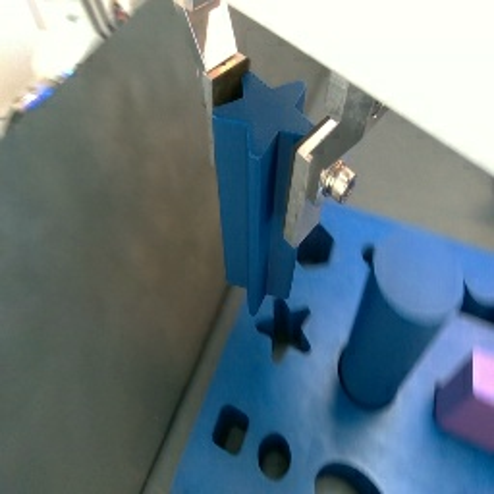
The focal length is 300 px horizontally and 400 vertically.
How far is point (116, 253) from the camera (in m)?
0.253
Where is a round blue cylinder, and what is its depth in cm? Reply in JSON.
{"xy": [413, 286], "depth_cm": 14.0}
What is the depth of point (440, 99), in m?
0.064
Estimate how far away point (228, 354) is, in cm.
24.1
